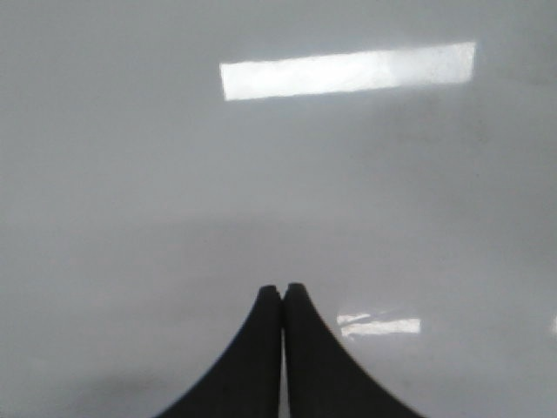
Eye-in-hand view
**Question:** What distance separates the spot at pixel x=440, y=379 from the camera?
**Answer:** 16.7 cm.

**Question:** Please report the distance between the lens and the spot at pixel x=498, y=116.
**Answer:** 18.7 cm.

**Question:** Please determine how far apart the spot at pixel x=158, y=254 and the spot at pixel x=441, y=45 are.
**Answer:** 15.7 cm.

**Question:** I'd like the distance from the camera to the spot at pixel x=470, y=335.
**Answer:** 17.0 cm.

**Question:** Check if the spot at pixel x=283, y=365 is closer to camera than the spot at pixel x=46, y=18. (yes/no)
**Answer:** Yes.

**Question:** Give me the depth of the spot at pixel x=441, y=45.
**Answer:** 19.5 cm.

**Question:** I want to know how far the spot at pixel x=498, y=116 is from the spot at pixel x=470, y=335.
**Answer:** 9.4 cm.

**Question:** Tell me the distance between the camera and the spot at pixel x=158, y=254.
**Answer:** 18.4 cm.

